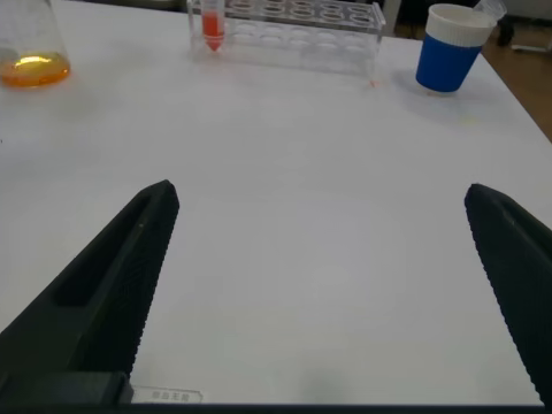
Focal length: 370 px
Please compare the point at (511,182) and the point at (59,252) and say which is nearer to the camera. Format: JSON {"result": "point at (59,252)"}
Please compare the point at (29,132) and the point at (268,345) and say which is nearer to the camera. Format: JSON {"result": "point at (268,345)"}
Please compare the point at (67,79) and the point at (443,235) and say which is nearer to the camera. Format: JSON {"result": "point at (443,235)"}
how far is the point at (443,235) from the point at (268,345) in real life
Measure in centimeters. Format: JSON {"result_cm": 17.0}
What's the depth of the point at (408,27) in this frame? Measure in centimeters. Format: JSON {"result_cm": 283.5}
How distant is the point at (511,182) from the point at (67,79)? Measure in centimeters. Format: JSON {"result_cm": 49.5}
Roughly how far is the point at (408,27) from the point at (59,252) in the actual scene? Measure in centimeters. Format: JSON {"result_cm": 316.3}
